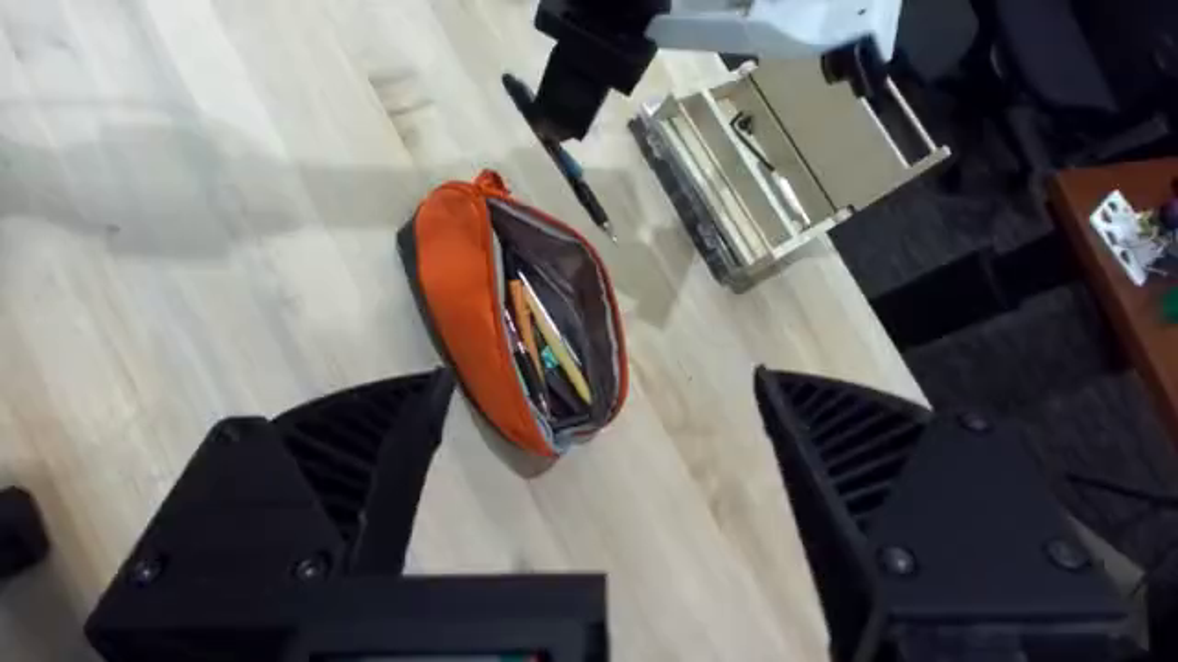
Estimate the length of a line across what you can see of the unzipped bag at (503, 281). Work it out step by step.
Actual size ≈ 21.9 cm
Edges: (442, 185), (598, 429)
Apparent size = √((598 - 442)² + (429 - 185)²) = 290 px
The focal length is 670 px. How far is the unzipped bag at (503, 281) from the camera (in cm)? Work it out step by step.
Depth = focal length × actual size / apparent size = 670 × 21.9 / 290 = 50.6 cm
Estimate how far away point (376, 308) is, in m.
0.519
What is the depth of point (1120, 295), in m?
1.180
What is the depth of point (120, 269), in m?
0.455
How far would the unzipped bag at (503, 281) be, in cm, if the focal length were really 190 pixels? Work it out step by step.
Depth = focal length × actual size / apparent size = 190 × 21.9 / 290 = 14.3 cm
